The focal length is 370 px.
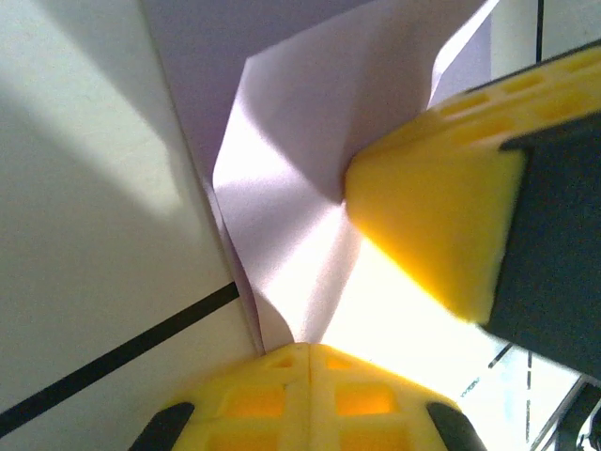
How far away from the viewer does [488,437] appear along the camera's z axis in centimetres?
18.2

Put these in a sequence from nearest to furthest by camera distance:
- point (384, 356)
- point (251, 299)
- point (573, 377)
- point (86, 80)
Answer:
point (86, 80) < point (251, 299) < point (384, 356) < point (573, 377)

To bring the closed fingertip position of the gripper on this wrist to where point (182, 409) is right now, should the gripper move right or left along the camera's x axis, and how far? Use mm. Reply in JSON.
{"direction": "left", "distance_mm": 21}

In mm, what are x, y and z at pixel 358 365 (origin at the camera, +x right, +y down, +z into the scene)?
(13, 29, 78)

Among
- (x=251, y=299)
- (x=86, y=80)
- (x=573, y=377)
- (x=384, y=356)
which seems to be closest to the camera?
(x=86, y=80)

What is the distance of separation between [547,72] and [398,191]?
4.1 centimetres

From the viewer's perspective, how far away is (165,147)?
0.064 meters

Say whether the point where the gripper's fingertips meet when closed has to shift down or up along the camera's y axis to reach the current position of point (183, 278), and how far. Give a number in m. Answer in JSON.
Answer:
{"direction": "up", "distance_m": 0.024}

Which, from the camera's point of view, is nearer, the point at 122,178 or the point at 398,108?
the point at 122,178

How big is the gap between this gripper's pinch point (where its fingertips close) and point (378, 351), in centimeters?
3.0

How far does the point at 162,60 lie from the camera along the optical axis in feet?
0.200

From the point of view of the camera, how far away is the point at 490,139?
6.0 cm

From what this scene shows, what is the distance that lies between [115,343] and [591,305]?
0.265 ft

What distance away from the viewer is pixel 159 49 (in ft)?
0.197

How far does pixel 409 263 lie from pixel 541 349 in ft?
0.089

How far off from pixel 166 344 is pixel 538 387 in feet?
0.726

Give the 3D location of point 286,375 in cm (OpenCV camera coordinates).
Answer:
(-0.2, 3.0, 7.4)

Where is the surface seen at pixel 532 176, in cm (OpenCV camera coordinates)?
(3.4, -0.7, 5.3)

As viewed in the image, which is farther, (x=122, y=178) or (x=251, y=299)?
(x=251, y=299)

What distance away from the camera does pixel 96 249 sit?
62mm

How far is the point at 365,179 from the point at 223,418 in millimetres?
54

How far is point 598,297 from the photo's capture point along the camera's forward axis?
5.7cm

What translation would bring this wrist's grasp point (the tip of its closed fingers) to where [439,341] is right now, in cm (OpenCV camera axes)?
(4.9, 0.7, 3.9)

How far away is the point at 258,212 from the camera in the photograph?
3.07 inches

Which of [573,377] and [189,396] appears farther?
[573,377]

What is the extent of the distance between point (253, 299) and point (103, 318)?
1.17 inches

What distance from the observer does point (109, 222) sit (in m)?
0.062
